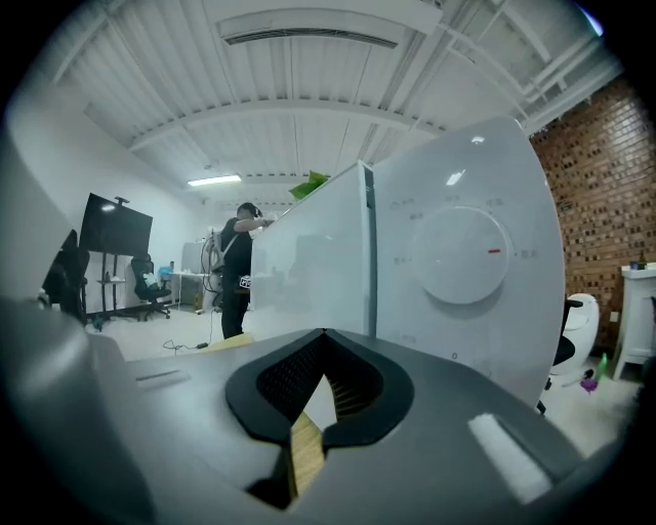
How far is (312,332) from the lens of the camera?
10.2 centimetres

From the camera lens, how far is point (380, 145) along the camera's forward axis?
2111mm

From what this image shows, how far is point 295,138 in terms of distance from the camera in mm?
2037

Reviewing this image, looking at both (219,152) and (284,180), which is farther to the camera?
(284,180)

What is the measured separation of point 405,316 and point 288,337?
0.07 metres

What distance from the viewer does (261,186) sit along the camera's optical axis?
3.27 m

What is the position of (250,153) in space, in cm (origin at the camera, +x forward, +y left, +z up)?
(225.4, 136.0, 184.0)

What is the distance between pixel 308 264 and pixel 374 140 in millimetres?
2737

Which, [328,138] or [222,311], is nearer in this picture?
[222,311]

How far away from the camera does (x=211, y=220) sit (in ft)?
12.08

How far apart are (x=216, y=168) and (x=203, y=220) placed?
1.71 metres

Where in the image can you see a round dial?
(466, 254)

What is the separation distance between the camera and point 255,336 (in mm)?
310

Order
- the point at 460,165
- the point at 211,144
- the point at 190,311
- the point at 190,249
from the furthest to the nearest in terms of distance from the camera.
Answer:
the point at 190,249 → the point at 190,311 → the point at 211,144 → the point at 460,165

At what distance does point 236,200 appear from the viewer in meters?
3.87

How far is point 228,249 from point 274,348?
1434mm

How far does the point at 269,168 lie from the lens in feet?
9.05

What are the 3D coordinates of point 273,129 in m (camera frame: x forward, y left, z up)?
(1.815, 0.803, 1.876)
